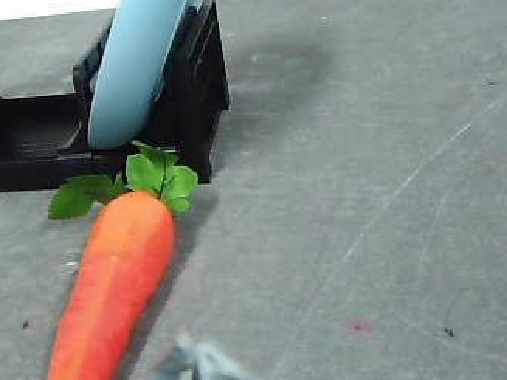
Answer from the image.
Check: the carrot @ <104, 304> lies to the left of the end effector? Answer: Yep
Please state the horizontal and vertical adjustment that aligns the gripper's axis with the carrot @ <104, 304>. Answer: 0.040 m to the left; 0.070 m down
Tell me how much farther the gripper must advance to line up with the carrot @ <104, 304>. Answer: About 0.155 m
